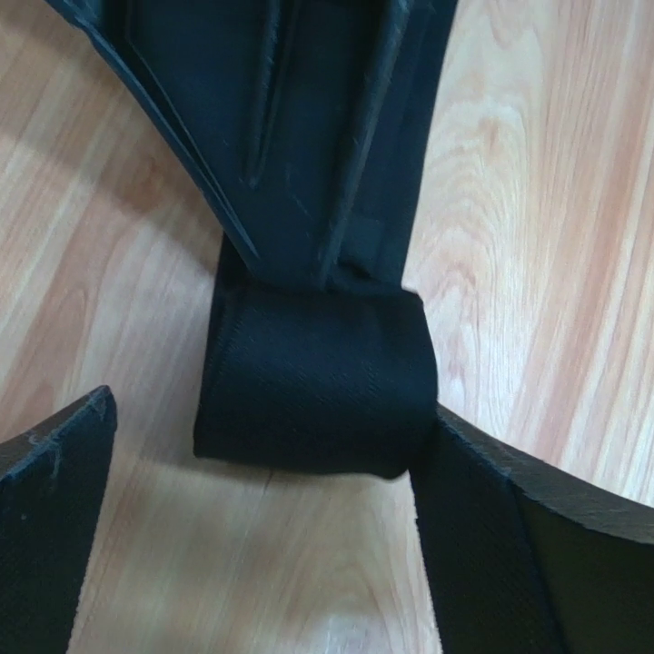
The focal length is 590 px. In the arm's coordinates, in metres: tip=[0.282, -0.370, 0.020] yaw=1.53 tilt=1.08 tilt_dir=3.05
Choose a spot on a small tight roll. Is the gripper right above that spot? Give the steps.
Small tight roll: pixel (313, 382)
Spot straight below the gripper: (257, 407)
Offset right in the image ≈ 0.010 m
Offset up in the image ≈ 0.004 m
Image right, in the arm's axes = (cos(yaw), sin(yaw)) = (cos(1.53), sin(1.53)) = (0.041, 0.999)
Image up, in the arm's axes = (-sin(yaw), cos(yaw)) = (-0.999, 0.041)
Move = offset right × image right + offset up × image up = 0.010 × (0.041, 0.999) + 0.004 × (-0.999, 0.041) = (-0.004, 0.010) m
Target = tip + move = (0.282, -0.370) + (-0.004, 0.010) = (0.278, -0.360) m
Distance to move = √((-0.004)² + 0.010²) = 0.011 m
Lined up (within 0.02 m)? 0.011 < 0.02, so yes
